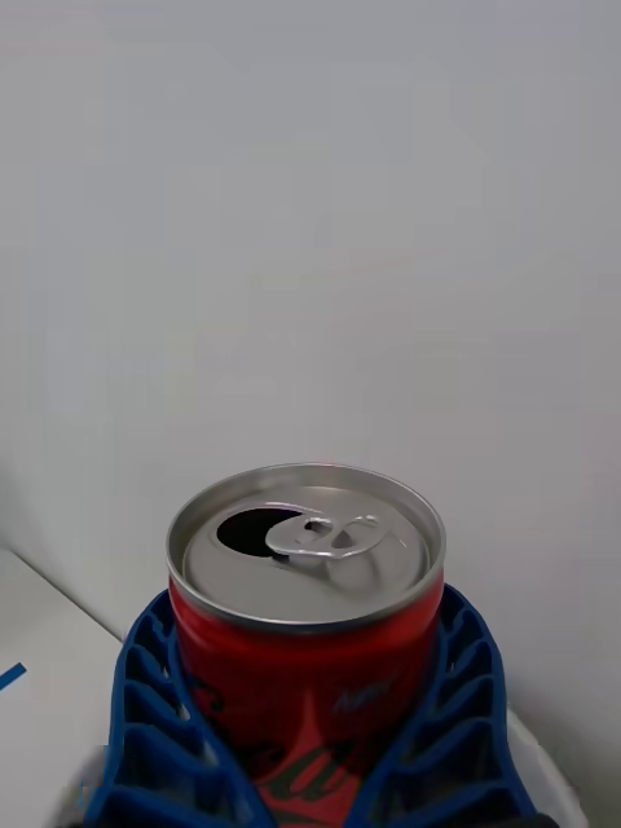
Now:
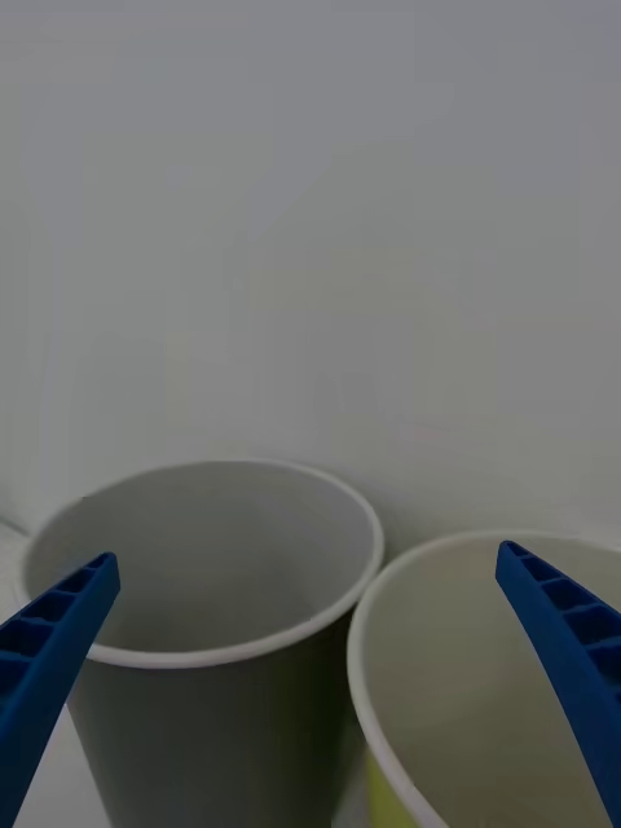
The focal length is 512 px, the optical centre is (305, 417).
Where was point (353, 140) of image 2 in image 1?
[517, 122]
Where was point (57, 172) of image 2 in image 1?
[41, 187]
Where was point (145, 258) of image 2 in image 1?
[168, 308]
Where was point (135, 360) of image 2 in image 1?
[168, 440]
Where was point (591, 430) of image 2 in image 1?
out of view
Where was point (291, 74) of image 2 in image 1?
[389, 1]
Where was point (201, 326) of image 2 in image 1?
[254, 411]
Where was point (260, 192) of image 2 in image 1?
[336, 216]
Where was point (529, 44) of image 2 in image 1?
out of view
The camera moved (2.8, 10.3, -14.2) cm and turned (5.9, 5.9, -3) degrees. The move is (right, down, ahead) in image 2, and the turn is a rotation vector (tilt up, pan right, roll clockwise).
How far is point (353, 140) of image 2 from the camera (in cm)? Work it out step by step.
In image 1: (517, 122)
Lens distortion: small
With the camera's turn undone = (517, 122) rotated by (-5.9, -5.9, 3) degrees = (461, 207)
Parallax in x = 461 - 353 = 108 px
Pixels from centre = 461 - 305 = 156 px
Depth = (focal length * move right - pixels from centre * move ahead) / parallax = (512 * 2.8 - 156 * (-14.2)) / 108 = (1433.6 - (-2215.2)) / 108 = 3648.8 / 108 = 33.8 cm
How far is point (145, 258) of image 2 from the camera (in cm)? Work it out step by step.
In image 1: (168, 308)
Lens distortion: small
With the camera's turn undone = (168, 308) rotated by (-5.9, -5.9, 3) degrees = (117, 351)
Parallax in y = 351 - 258 = 93 px
Pixels from centre = 351 - 417 = -66 px
Depth = (focal length * move down - pixels from centre * move ahead) / parallax = (512 * 10.3 - (-66) * (-14.2)) / 93 = (5273.6 - 937.2) / 93 = 4336.4 / 93 = 46.6 cm
